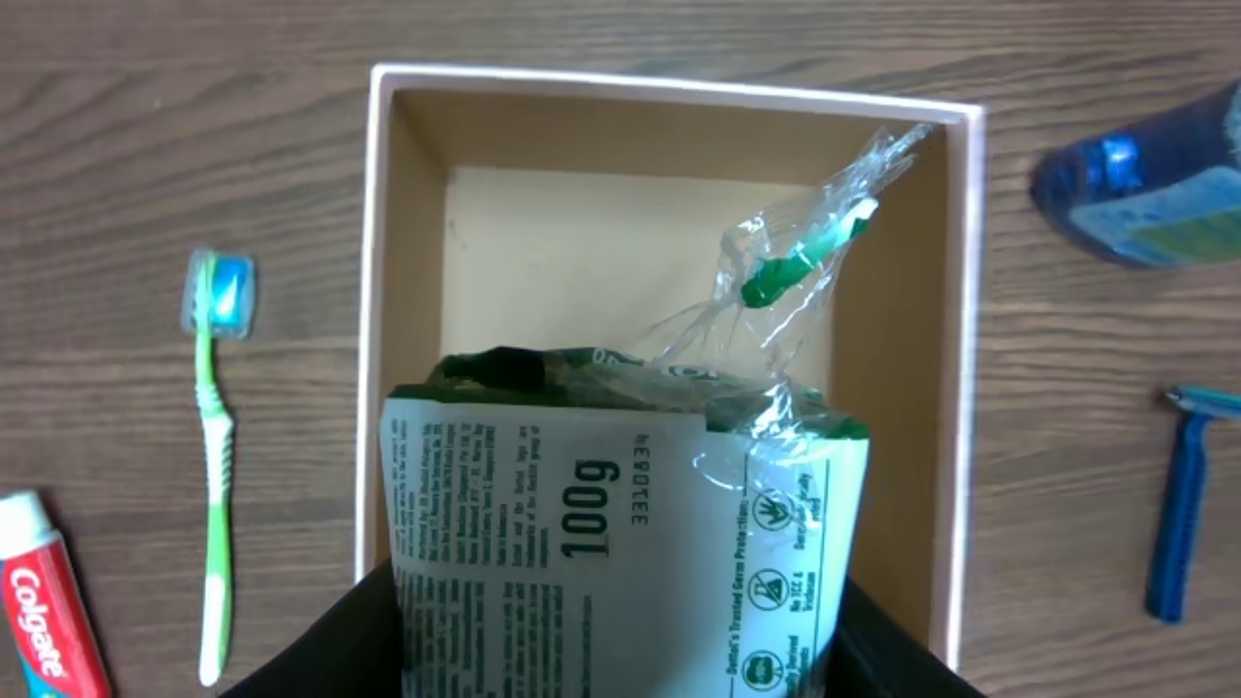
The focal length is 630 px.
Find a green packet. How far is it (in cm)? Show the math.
Position in the image: (623, 493)
Edge pixels: (391, 520), (853, 525)
Size in pixels = √((853 − 391)² + (525 − 520)²) = 462 px
True size ≈ 5.1 cm
Distance = focal length × true size / size in pixels = 630 × 5.1 / 462 = 7.0 cm
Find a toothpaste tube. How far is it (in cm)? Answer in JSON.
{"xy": [63, 666], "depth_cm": 25.9}
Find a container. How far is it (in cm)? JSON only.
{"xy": [563, 183], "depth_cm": 28.7}
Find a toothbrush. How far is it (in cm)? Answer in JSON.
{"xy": [218, 423], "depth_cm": 27.3}
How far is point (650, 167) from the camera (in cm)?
27.3
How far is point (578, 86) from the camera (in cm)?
18.9
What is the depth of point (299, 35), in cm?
27.8
